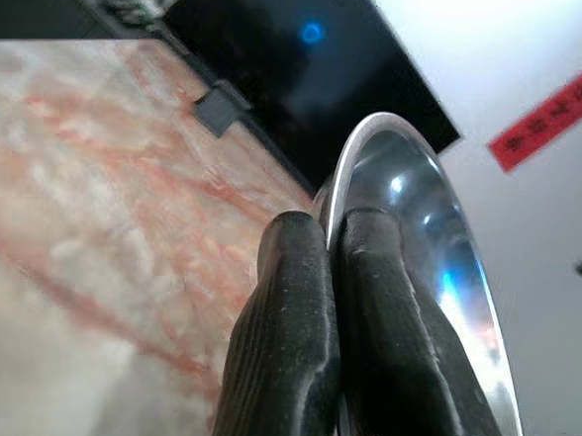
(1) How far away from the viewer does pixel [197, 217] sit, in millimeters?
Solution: 447 mm
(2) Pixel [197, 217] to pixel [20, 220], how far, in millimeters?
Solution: 200 mm
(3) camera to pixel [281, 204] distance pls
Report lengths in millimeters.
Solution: 729 mm
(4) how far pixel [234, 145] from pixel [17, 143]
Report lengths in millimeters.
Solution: 463 mm
